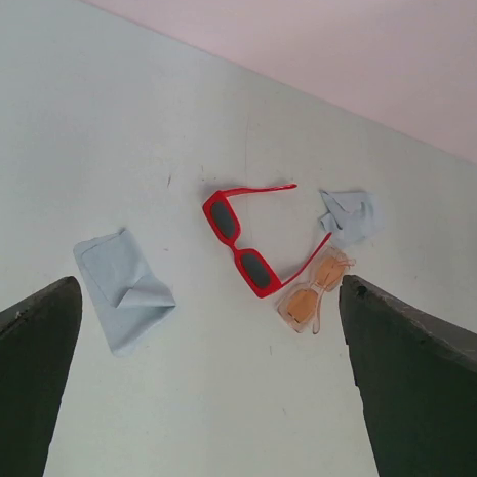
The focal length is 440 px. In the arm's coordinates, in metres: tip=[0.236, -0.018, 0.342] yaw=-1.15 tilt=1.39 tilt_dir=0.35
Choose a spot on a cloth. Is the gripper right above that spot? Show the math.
Cloth: at (131, 297)
Going straight down, the gripper lands at: (78, 404)
Offset right in the picture ≈ 0.041 m
Offset up in the picture ≈ 0.112 m
Picture right, in the arm's axes = (cos(yaw), sin(yaw)) = (cos(-1.15), sin(-1.15)) = (0.408, -0.913)
Picture up, in the arm's axes = (-sin(yaw), cos(yaw)) = (0.913, 0.408)
Move = offset right × picture right + offset up × picture up = 0.041 × (0.408, -0.913) + 0.112 × (0.913, 0.408) = (0.119, 0.008) m
Goal = tip + move = (0.236, -0.018) + (0.119, 0.008) = (0.355, -0.010) m
Length of the move = √(0.119² + 0.008²) = 0.119 m
Lined up (within 0.02 m)? 0.119 ≥ 0.02, so no
